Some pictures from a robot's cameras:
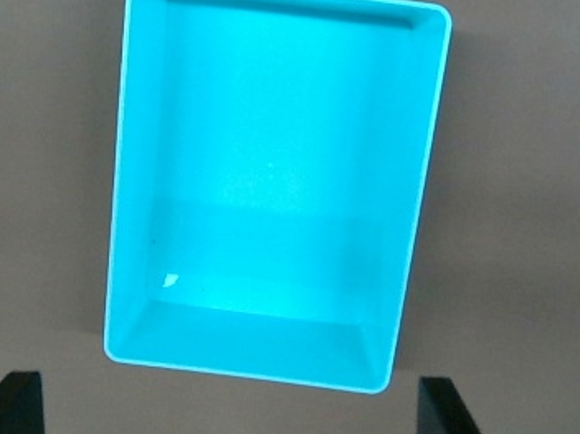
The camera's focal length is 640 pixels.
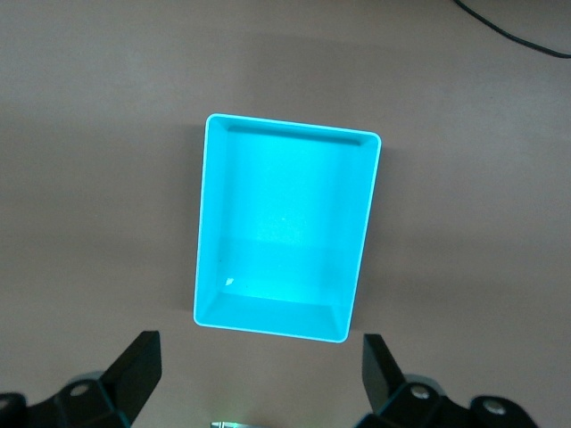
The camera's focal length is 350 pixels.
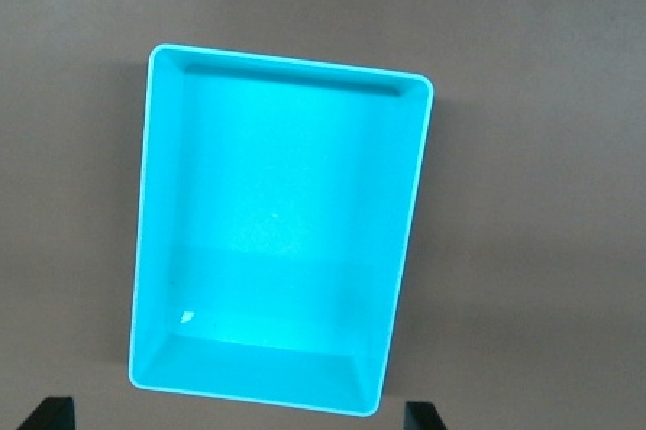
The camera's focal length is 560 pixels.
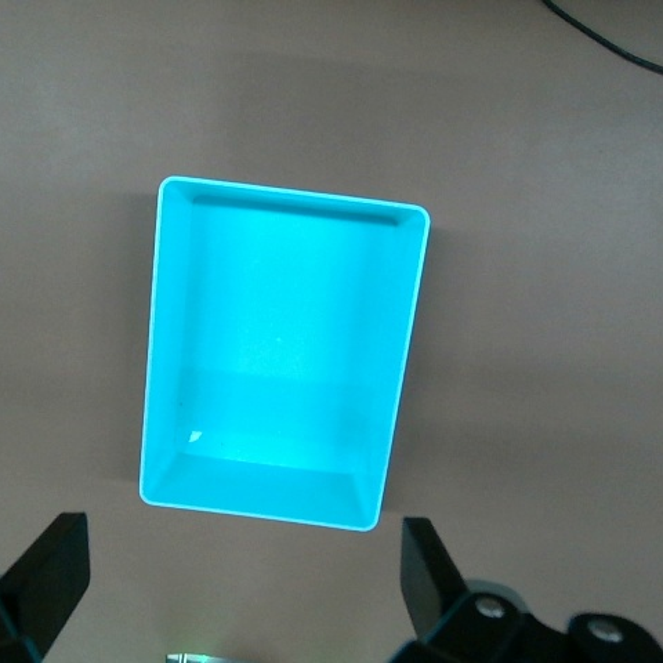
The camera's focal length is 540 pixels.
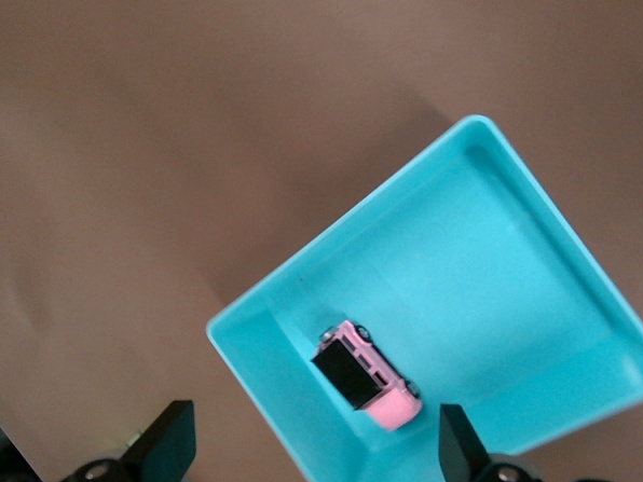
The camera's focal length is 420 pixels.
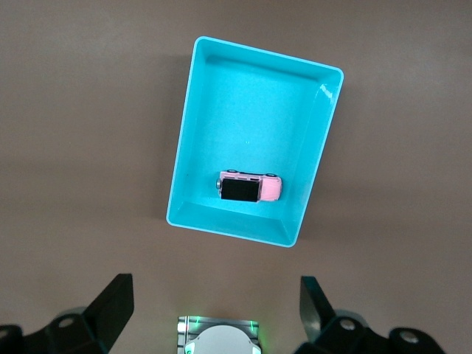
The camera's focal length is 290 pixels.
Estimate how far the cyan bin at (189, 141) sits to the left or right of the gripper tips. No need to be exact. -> That's 8 centimetres to the left.
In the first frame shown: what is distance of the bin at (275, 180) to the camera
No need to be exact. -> Approximately 60 centimetres.
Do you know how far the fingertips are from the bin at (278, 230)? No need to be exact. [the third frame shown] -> It measures 43 centimetres.
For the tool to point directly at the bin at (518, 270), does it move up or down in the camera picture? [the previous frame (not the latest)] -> Go up to aim at the bin at (518, 270).
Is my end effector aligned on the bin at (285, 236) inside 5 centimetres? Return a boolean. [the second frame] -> true
